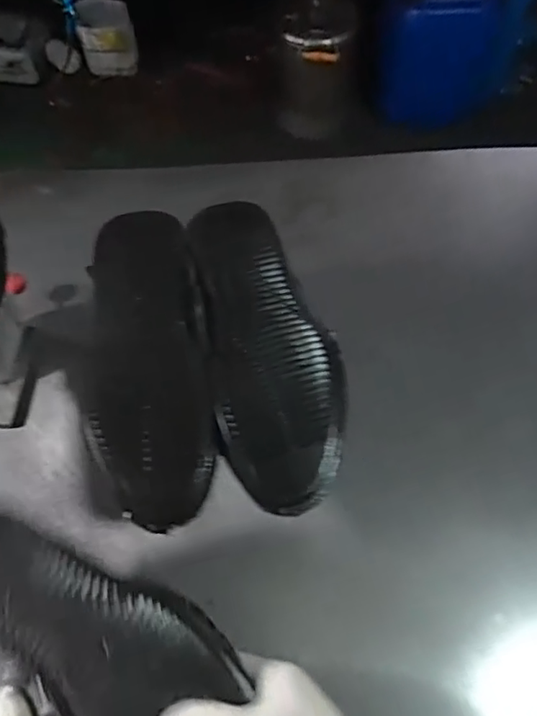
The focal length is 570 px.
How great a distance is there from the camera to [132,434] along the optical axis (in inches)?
17.56

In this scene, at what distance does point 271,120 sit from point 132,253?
1.508m

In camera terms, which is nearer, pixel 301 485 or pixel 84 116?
pixel 301 485

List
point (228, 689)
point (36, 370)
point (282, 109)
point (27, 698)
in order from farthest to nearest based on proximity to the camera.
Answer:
point (282, 109)
point (36, 370)
point (27, 698)
point (228, 689)

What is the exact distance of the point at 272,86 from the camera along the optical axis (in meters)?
1.785

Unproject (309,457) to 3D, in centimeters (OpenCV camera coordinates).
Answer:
(3.3, 8.0, 45.8)

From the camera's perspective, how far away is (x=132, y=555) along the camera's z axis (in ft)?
1.929

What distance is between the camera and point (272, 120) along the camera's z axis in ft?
6.088

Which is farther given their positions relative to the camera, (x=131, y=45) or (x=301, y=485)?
(x=131, y=45)

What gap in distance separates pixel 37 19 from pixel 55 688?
223.4cm

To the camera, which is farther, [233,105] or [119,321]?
[233,105]

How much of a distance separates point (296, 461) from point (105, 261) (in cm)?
24.6

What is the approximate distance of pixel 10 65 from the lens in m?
1.912

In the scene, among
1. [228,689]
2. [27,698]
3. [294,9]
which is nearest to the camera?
[228,689]

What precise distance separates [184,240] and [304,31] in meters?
1.398

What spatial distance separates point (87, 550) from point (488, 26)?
1844 millimetres

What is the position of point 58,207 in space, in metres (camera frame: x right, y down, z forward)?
(-0.311, -0.224, 0.842)

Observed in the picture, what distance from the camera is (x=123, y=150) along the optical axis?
208.7 centimetres

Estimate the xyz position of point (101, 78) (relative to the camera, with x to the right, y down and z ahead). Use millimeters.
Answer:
(-568, -950, 1930)

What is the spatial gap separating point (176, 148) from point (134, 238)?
5.422 feet

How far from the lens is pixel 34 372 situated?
0.676 m

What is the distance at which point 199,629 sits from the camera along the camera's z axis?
39.7 centimetres

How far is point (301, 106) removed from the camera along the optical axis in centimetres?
177.5
